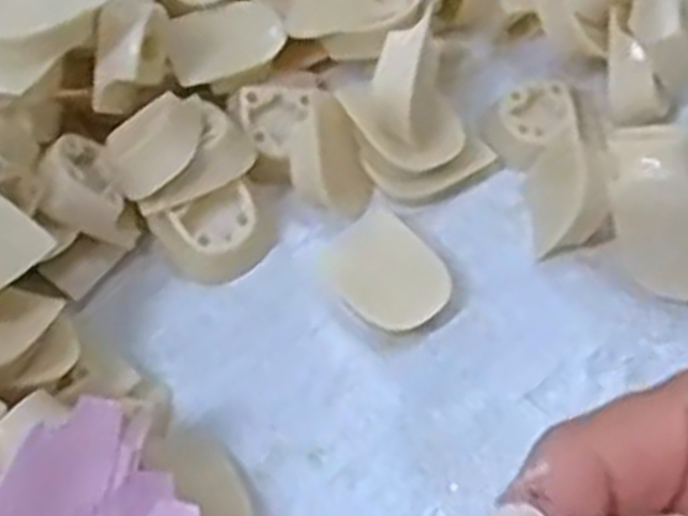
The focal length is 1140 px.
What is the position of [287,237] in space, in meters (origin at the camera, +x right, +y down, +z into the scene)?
(-0.022, -0.008, 0.439)

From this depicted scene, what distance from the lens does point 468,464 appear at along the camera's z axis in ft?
1.29

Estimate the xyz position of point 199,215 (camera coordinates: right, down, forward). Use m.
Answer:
(-0.053, -0.016, 0.415)

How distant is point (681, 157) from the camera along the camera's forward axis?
1.338ft

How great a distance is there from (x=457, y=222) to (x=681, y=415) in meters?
0.23

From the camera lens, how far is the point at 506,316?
0.42 meters

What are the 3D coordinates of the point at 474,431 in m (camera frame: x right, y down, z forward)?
(0.045, 0.060, 0.400)

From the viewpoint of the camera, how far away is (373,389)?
40.8 centimetres

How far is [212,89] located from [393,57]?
7.9 cm

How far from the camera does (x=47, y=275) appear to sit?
0.41 metres

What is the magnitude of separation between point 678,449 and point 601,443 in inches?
0.52

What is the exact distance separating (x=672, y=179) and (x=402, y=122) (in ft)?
0.31

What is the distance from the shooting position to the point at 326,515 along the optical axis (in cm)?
38.2

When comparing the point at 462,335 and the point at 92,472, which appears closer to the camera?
the point at 92,472

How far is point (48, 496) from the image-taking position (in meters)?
0.33

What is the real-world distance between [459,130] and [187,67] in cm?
11.0

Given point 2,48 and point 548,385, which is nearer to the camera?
point 2,48

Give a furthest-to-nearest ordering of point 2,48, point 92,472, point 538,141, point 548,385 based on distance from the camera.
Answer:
point 538,141
point 548,385
point 2,48
point 92,472

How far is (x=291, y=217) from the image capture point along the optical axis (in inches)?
17.42

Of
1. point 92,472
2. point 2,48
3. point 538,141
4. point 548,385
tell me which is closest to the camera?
point 92,472

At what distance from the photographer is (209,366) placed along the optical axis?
16.15 inches

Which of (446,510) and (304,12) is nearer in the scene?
(446,510)

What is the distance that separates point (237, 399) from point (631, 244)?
0.15 meters
